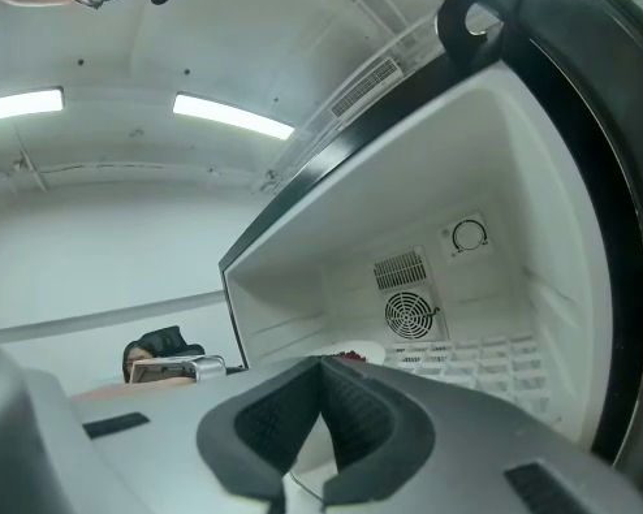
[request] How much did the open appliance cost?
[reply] I can't tell its price from the photo.
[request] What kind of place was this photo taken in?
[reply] Indoors, in a white-walled room
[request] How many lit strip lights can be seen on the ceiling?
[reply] Two
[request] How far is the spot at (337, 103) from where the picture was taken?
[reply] approximately 1.79 meters
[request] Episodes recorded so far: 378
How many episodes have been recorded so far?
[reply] So far, 378 episodes have been recorded.
